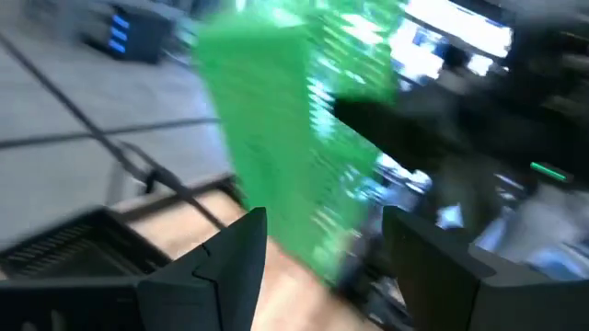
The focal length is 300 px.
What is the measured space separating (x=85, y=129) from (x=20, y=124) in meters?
0.329

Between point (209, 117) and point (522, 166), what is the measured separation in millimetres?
3075

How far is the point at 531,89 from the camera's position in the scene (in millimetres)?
156

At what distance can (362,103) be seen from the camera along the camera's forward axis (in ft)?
0.631

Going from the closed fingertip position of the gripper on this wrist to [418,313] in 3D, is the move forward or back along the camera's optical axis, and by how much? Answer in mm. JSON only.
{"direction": "back", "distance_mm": 27}

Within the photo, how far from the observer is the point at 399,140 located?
0.192 metres

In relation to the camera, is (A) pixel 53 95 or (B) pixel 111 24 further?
(B) pixel 111 24

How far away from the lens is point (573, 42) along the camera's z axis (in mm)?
135

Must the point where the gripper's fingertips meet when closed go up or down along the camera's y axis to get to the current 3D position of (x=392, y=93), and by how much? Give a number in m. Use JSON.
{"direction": "up", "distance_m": 0.068}

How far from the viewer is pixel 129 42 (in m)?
3.232

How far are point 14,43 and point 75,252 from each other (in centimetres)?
334.4

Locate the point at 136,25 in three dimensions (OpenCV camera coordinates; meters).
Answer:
(-1.732, -1.549, 3.177)

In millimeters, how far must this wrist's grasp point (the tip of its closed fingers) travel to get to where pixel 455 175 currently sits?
108

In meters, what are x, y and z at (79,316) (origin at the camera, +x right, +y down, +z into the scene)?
(-0.027, 0.018, 0.036)

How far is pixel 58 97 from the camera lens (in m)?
2.217

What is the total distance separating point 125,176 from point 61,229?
5.622 ft

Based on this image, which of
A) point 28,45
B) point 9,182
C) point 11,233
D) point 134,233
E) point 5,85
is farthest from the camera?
point 28,45

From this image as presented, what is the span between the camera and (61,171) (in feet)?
5.499

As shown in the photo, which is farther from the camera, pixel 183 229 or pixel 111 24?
pixel 111 24

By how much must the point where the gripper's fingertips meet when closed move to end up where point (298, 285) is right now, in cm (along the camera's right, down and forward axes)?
(-0.8, 19.9, 44.7)

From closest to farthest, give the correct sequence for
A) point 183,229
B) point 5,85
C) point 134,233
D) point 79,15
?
point 134,233, point 183,229, point 5,85, point 79,15

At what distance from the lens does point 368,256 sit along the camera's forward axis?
0.538m

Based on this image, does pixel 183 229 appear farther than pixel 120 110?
No

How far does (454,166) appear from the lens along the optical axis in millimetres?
176

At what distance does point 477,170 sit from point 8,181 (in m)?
2.045

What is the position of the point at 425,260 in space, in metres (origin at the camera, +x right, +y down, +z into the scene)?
(0.034, 0.024, 0.078)

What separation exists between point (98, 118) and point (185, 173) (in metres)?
0.813
